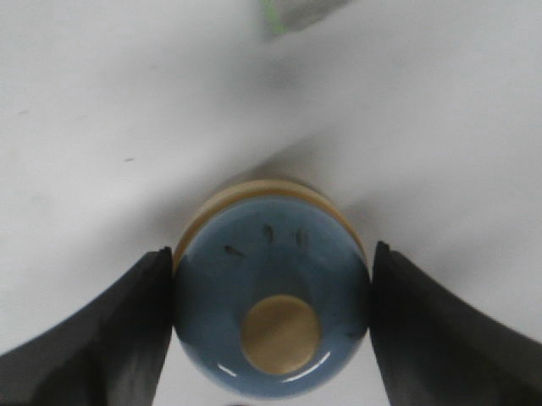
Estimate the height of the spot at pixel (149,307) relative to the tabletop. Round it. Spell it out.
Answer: Six centimetres.
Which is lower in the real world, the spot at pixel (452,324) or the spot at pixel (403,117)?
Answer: The spot at pixel (403,117).
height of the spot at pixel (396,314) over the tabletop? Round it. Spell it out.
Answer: Six centimetres.
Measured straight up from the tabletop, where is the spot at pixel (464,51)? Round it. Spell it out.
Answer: Zero centimetres.
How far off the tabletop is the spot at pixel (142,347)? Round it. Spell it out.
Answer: Six centimetres.
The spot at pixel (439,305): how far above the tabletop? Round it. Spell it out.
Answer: Eight centimetres.
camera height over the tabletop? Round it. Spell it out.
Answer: Fifteen centimetres.
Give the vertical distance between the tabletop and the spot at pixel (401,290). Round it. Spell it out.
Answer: Six centimetres.
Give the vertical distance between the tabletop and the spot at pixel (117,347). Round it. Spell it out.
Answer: Eight centimetres.
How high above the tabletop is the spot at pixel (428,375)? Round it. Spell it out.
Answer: Eight centimetres.
